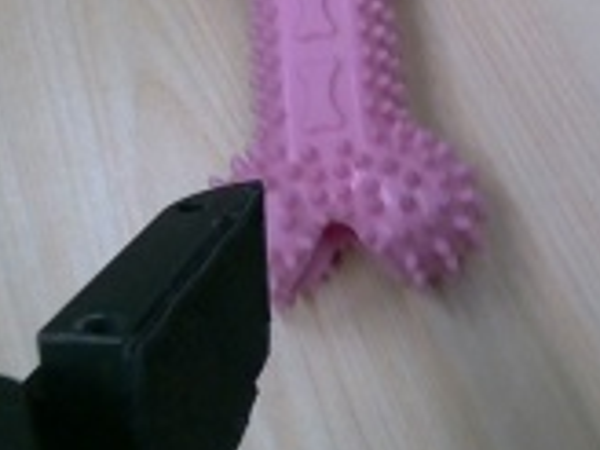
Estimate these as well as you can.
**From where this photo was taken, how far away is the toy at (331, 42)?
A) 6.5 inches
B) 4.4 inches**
A)

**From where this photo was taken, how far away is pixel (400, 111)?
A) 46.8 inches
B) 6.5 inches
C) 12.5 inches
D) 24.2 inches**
B)

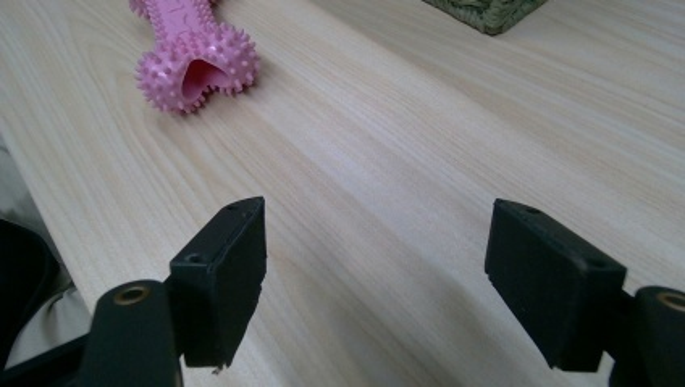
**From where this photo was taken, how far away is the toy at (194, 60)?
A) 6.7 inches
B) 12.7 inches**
A)

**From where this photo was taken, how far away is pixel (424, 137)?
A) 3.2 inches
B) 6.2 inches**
B)

